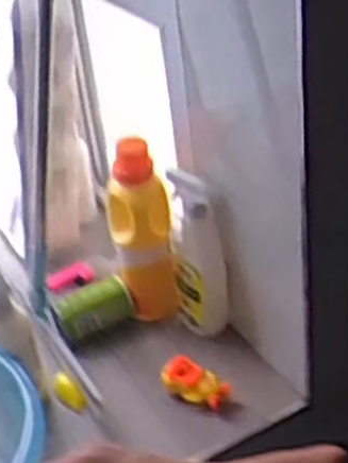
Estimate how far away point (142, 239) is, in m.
1.218
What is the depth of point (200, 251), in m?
1.178
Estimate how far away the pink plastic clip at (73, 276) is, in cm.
140.0
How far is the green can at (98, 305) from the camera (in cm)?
127.2
